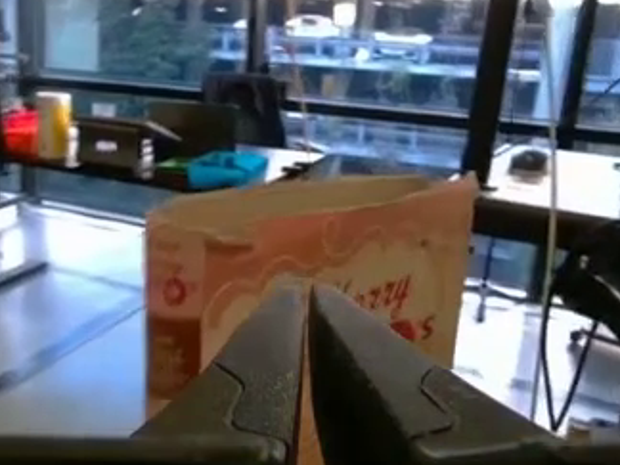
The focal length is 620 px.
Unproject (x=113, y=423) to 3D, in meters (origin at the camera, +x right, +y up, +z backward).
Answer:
(-0.623, -0.606, -1.936)

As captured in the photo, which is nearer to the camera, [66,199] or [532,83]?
[532,83]

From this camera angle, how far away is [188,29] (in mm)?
3416

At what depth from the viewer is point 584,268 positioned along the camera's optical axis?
64.1 centimetres

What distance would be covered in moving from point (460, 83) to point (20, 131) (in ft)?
6.848

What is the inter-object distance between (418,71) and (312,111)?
0.586 meters

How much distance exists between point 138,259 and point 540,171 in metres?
2.550

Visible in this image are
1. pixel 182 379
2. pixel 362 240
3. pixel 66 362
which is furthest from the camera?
pixel 66 362

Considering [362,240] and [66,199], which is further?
[66,199]

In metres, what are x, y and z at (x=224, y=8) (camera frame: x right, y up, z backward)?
(-0.471, 1.236, -3.327)

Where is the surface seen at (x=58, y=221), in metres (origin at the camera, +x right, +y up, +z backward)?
(-1.561, 0.070, -3.698)

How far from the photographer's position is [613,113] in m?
2.902

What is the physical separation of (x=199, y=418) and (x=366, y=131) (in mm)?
3309

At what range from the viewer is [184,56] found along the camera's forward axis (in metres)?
3.464

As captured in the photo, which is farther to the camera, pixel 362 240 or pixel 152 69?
pixel 152 69

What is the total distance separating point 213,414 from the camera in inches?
2.47

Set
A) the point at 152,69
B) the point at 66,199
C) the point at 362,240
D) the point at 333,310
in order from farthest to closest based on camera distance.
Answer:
the point at 66,199 → the point at 152,69 → the point at 362,240 → the point at 333,310

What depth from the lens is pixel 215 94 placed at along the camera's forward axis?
3.000 m

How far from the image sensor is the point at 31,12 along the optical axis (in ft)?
11.824

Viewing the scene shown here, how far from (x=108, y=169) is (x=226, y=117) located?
44.5 cm

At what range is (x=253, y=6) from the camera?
10.732ft

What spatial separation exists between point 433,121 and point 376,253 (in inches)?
118.61

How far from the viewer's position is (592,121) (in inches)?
115.31
